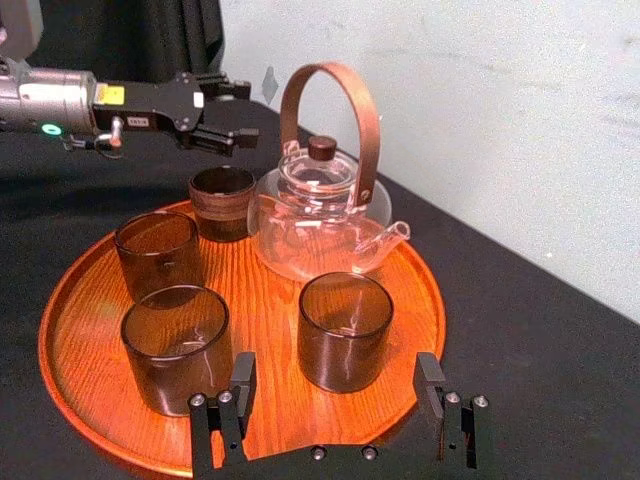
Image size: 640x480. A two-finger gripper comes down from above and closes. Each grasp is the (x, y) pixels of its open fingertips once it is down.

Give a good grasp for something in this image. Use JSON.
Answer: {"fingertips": [[284, 321], [402, 340]]}

